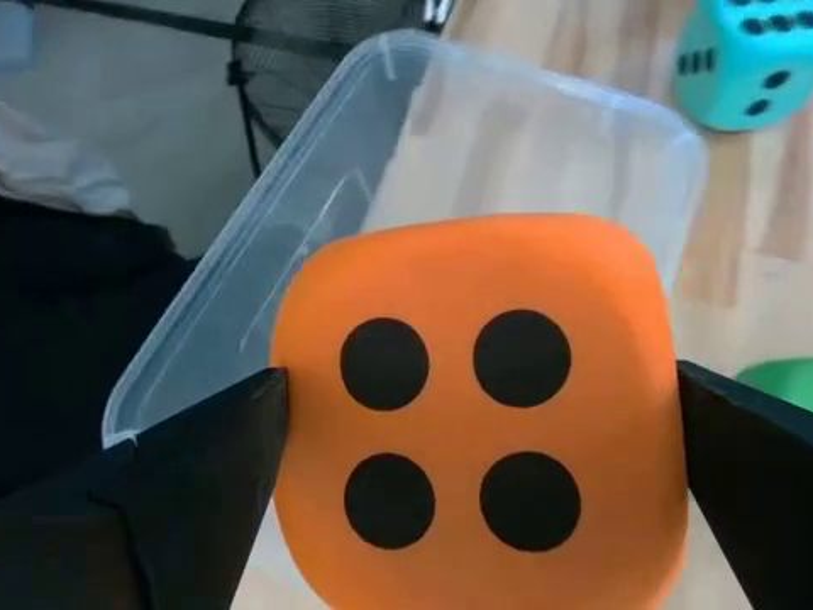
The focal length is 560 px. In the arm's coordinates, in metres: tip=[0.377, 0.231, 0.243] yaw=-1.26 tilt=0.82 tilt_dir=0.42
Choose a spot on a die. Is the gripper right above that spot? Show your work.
Die: at (476, 448)
Going straight down, the gripper lands at: (489, 395)
Gap right in the picture ≈ -0.002 m
Gap up in the picture ≈ -0.011 m
Picture right, in the arm's axes = (cos(yaw), sin(yaw)) = (cos(-1.26), sin(-1.26)) = (0.306, -0.952)
Picture up, in the arm's axes = (-sin(yaw), cos(yaw)) = (0.952, 0.306)
Move = gap right × picture right + gap up × picture up = -0.002 × (0.306, -0.952) + (-0.011) × (0.952, 0.306) = (-0.011, -0.001) m
Goal = tip + move = (0.377, 0.231) + (-0.011, -0.001) = (0.366, 0.230) m
Distance to move = √((-0.011)² + (-0.001)²) = 0.011 m
Lined up (within 0.02 m)? 0.011 < 0.02, so yes
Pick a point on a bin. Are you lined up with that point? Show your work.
Bin: at (237, 255)
Going straight down, the gripper lands at: (489, 395)
Gap right in the picture ≈ -0.114 m
Gap up in the picture ≈ 0.097 m
Picture right, in the arm's axes = (cos(yaw), sin(yaw)) = (cos(-1.26), sin(-1.26)) = (0.306, -0.952)
Picture up, in the arm's axes = (-sin(yaw), cos(yaw)) = (0.952, 0.306)
Move = gap right × picture right + gap up × picture up = -0.114 × (0.306, -0.952) + 0.097 × (0.952, 0.306) = (0.057, 0.138) m
Goal = tip + move = (0.377, 0.231) + (0.057, 0.138) = (0.434, 0.369) m
Distance to move = √(0.057² + 0.138²) = 0.149 m
Lined up (within 0.02 m)? 0.149 ≥ 0.02, so no
